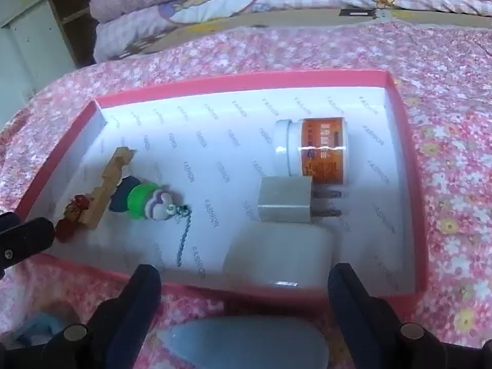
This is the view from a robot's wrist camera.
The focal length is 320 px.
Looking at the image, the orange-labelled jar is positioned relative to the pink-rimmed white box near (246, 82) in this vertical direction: down.
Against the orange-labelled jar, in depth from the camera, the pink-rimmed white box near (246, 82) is farther.
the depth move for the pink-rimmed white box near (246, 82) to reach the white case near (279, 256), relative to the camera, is closer
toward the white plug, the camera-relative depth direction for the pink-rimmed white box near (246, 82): closer
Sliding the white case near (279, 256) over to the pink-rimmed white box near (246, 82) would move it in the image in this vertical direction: up.
